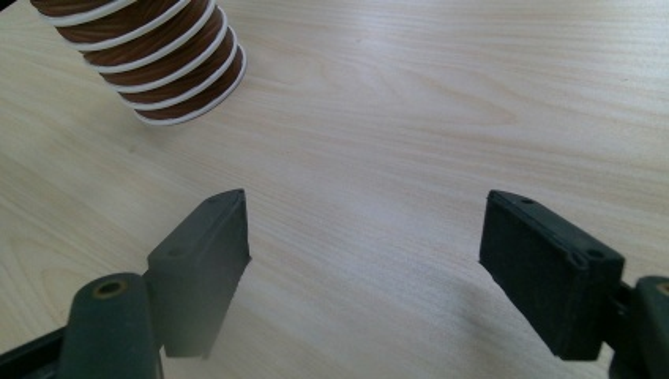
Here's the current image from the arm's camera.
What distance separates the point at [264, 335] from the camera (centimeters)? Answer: I'd say 13.6 centimeters.
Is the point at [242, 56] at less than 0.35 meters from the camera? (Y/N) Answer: Y
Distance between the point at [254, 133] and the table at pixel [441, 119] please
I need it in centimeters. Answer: Just about 10.4 centimeters.
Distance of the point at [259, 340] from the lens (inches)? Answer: About 5.3 inches from the camera.
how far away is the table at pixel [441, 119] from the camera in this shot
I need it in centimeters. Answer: 17.4 centimeters.
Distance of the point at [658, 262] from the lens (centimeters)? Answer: The point at [658, 262] sits about 11.8 centimeters away.
